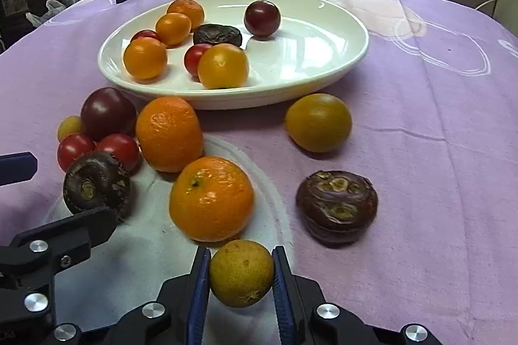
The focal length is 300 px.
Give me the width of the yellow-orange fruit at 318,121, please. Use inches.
The yellow-orange fruit at 318,121: about 1.5 in.
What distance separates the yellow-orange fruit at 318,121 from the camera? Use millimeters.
167 mm or so.
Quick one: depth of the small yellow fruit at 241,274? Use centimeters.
Estimated at 10.1 cm.
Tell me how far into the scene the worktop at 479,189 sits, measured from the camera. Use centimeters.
I'd say 15.7 cm.
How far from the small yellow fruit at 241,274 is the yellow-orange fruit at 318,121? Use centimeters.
Just about 10.4 cm.
